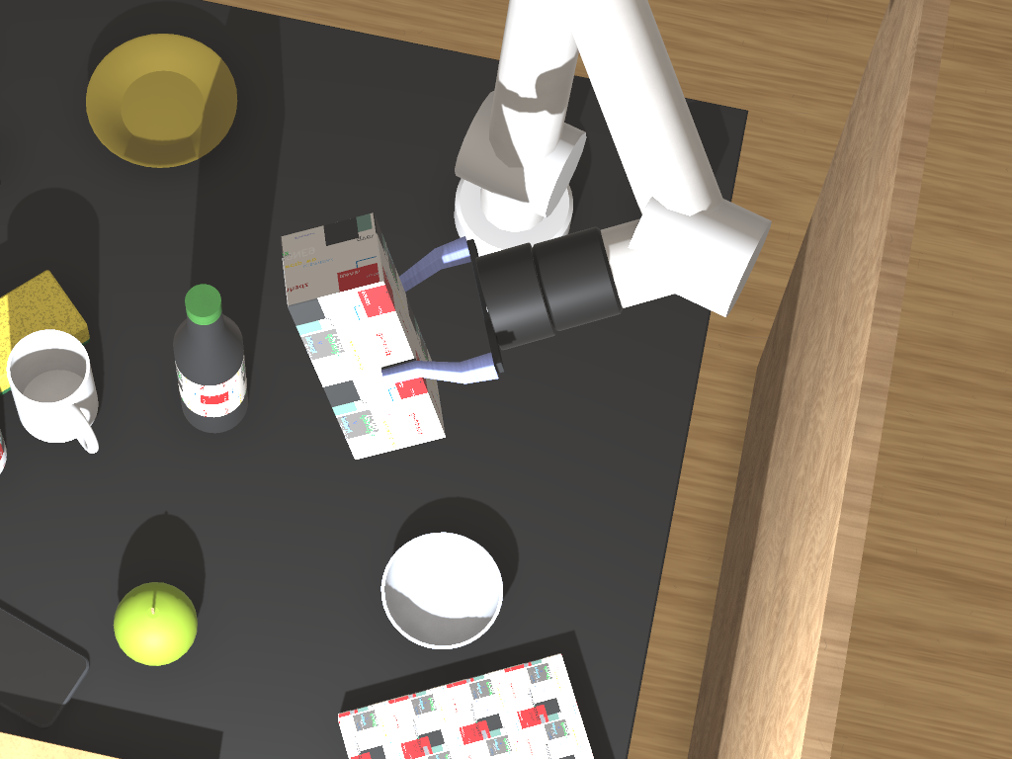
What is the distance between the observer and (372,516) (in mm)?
2519

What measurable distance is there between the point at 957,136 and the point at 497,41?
0.567 metres

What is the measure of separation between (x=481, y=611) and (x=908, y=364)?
96.9cm

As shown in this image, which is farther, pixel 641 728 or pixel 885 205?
pixel 641 728

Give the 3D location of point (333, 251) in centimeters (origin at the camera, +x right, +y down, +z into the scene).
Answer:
(-13.3, -9.8, 217.0)

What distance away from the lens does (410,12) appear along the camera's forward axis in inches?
134.91

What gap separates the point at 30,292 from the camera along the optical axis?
8.339ft

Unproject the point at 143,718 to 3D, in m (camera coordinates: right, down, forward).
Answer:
(-0.313, 0.294, 2.439)

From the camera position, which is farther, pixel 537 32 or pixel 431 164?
pixel 431 164

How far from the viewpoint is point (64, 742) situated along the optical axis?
242.8 centimetres

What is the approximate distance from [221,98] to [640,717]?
35.06 inches

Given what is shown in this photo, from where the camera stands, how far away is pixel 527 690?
96.25 inches

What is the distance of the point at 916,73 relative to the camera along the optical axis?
2142 mm

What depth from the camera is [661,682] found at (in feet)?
10.268

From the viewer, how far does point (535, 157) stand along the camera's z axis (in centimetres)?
246.1

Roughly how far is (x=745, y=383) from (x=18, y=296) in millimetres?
1025

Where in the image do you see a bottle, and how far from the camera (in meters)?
(210, 364), 2.402 meters

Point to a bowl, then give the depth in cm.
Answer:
[442, 590], 249.3 cm

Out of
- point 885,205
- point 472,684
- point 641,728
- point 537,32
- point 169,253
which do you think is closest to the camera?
point 885,205
